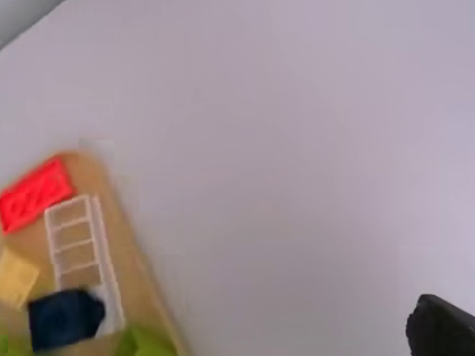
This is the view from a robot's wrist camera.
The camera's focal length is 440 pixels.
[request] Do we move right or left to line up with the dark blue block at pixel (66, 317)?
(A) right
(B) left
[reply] B
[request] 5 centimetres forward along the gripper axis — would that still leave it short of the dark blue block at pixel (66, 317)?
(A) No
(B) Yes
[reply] B
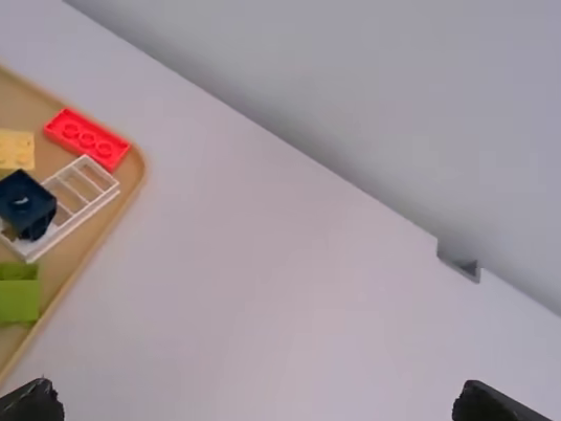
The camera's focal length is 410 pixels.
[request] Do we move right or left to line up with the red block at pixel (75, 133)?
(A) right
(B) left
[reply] B
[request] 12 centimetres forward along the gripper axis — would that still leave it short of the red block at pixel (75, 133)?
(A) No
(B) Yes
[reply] B
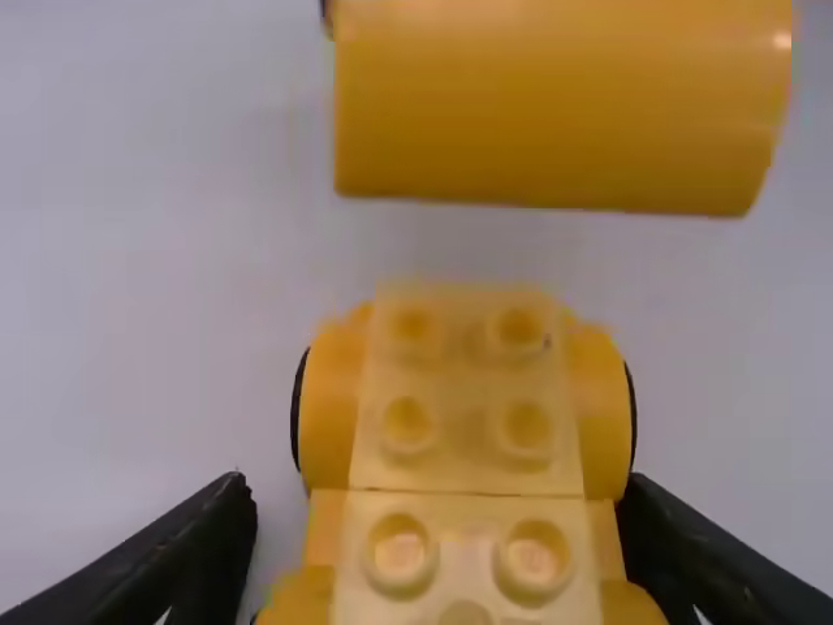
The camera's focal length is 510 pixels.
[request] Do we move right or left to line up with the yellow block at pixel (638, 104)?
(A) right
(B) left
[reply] A
